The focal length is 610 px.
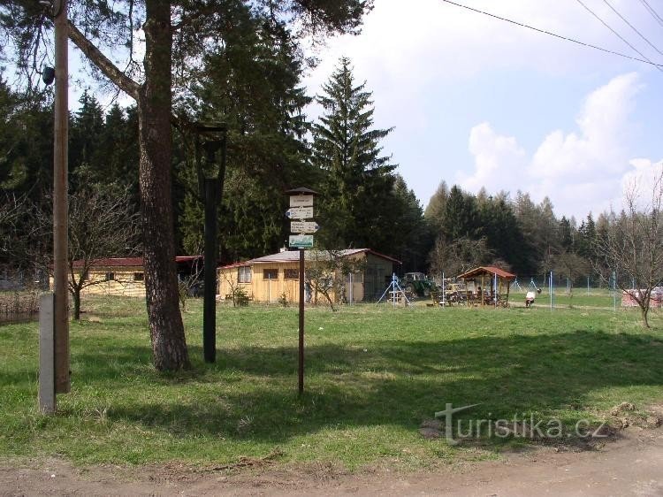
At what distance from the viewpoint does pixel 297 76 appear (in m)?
11.8

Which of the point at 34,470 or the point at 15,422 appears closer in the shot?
the point at 34,470

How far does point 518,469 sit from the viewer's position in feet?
19.9

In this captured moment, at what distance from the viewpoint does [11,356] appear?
38.5ft

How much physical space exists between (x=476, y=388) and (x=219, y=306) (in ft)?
75.0

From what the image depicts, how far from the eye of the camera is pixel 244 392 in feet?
28.5

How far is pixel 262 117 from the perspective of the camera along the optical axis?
39.1 ft

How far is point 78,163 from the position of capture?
34.8 metres

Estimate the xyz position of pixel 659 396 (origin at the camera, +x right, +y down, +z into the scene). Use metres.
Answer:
(5.05, 2.28, 9.37)

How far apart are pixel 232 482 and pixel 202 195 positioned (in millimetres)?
6813

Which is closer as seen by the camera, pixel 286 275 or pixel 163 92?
pixel 163 92

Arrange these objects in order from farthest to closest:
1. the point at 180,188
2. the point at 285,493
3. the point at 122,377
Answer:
the point at 180,188 > the point at 122,377 > the point at 285,493

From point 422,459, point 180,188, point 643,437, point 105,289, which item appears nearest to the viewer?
point 422,459

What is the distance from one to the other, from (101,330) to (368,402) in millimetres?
10529

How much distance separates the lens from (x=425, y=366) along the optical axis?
37.0 ft

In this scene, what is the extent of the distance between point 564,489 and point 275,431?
10.8ft

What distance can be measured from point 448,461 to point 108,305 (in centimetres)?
2559

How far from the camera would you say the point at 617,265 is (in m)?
18.5

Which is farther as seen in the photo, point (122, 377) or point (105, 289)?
point (105, 289)

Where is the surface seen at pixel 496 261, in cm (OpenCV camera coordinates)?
(1814, 141, 6700)

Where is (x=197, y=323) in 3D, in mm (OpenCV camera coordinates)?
(-4193, 2339, 19062)

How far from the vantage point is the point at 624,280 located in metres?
19.5

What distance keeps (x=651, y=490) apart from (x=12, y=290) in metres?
23.6
